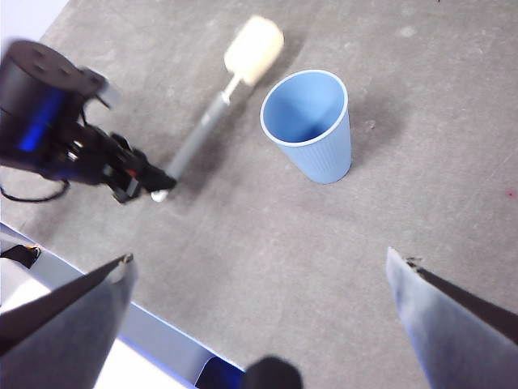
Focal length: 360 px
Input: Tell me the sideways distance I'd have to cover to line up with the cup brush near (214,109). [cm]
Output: left 6.8 cm
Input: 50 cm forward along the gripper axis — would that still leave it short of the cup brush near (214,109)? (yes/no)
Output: no
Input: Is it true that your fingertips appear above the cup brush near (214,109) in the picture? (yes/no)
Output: no
